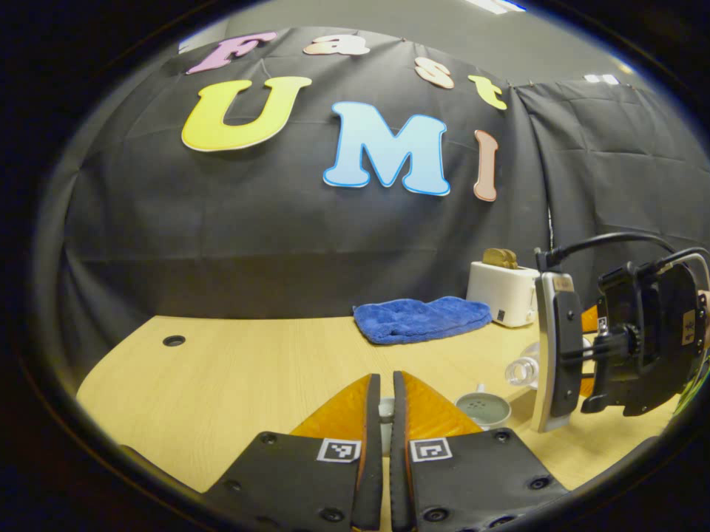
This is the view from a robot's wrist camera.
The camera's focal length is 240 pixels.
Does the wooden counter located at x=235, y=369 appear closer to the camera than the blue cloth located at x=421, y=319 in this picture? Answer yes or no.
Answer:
Yes.
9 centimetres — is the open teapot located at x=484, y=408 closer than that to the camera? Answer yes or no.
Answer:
No.
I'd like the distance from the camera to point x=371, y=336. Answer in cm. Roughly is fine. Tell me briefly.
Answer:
Estimated at 48 centimetres.
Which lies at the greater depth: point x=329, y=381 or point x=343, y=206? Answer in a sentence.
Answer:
That would be point x=343, y=206.
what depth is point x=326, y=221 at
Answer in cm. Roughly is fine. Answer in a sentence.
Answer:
The camera is 58 centimetres from point x=326, y=221.
